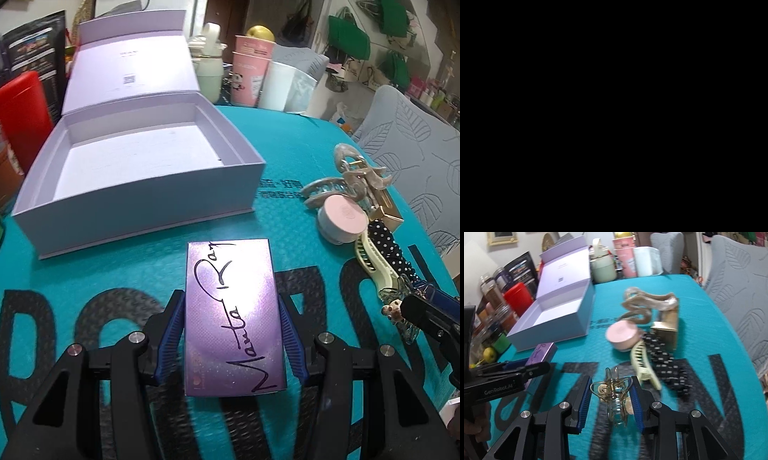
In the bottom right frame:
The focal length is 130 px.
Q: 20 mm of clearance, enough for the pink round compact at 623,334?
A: no
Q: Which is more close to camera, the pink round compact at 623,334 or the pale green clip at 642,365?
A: pale green clip
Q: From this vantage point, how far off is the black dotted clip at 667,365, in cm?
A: 15
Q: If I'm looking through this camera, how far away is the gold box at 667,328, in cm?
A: 17
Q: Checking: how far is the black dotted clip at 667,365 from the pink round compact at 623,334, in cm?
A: 8
